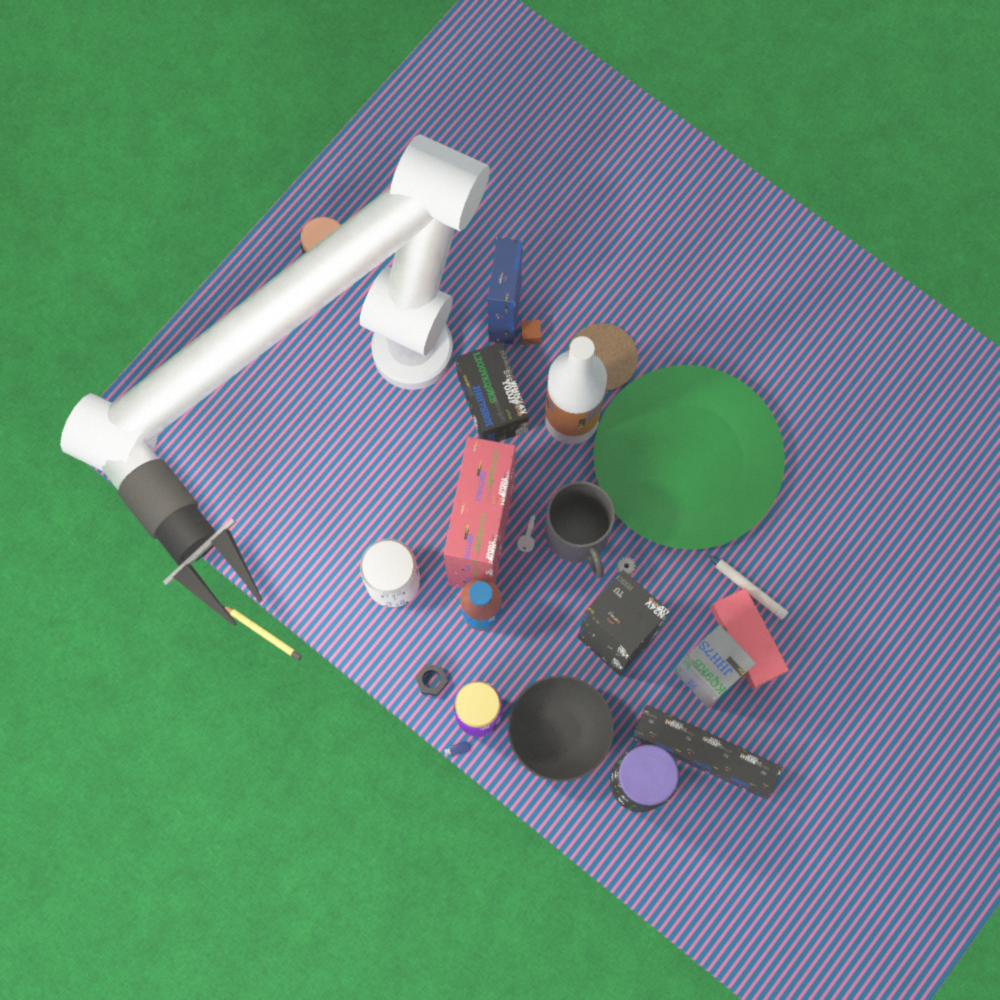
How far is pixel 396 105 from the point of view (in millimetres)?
2371

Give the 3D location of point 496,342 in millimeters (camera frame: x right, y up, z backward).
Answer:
(-5, 225, -2282)

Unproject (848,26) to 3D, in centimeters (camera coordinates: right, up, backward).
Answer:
(74.4, 101.0, -341.2)

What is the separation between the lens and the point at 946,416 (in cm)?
225.6

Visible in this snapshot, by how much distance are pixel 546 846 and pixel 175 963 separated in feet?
2.36

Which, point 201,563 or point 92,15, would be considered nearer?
point 201,563

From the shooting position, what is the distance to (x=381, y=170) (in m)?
2.35

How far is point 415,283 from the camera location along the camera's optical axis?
80.47 inches

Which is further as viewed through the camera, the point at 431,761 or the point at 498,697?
the point at 431,761

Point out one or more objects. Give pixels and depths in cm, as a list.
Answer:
- box (480, 512): 200.8 cm
- plate (689, 457): 223.8 cm

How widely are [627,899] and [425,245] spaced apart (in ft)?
2.91

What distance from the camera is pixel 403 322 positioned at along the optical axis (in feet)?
6.82

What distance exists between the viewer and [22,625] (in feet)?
10.20

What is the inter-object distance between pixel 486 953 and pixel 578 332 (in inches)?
50.47

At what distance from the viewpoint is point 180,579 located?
6.759 feet

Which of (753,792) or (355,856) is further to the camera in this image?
(355,856)

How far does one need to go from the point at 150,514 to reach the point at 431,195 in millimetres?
544

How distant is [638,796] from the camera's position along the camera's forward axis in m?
1.99
